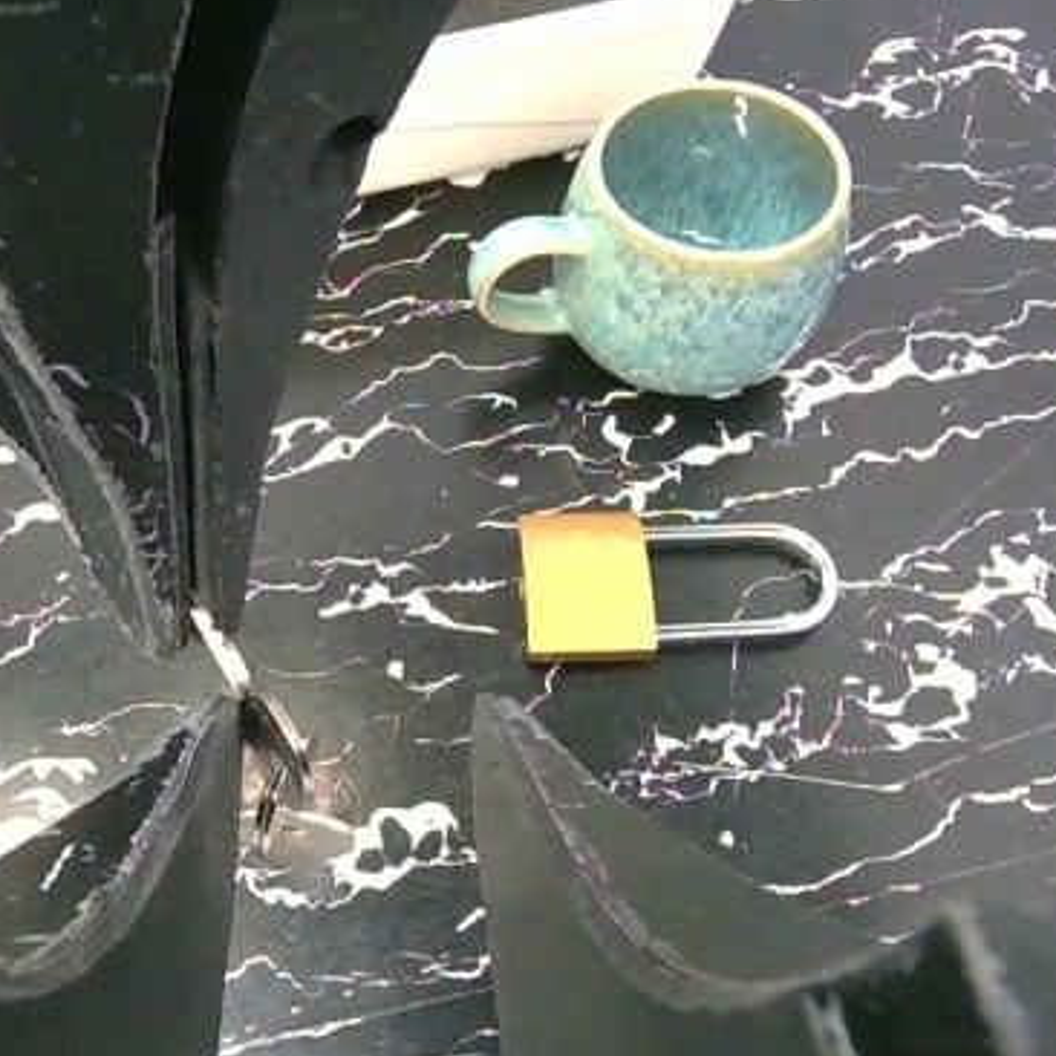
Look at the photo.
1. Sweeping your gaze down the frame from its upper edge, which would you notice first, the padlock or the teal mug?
the teal mug
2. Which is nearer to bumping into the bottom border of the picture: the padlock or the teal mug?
the padlock
